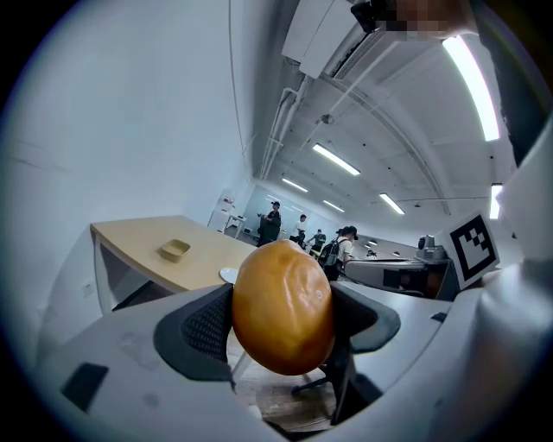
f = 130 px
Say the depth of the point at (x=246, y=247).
1.24 meters or so.
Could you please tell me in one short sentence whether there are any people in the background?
Yes, there are several people in the background.
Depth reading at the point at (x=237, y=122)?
I'd say 1.40 meters.
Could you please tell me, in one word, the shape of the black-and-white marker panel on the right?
Square
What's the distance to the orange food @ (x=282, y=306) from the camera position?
I'd say 0.06 meters.
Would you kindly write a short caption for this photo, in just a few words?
Gripper holding an orange-brown item indoors
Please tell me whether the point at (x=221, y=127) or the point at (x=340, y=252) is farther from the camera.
The point at (x=340, y=252) is deeper.
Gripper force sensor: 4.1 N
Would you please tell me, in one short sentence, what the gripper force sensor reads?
The gripper force sensor reads 4.1 N.
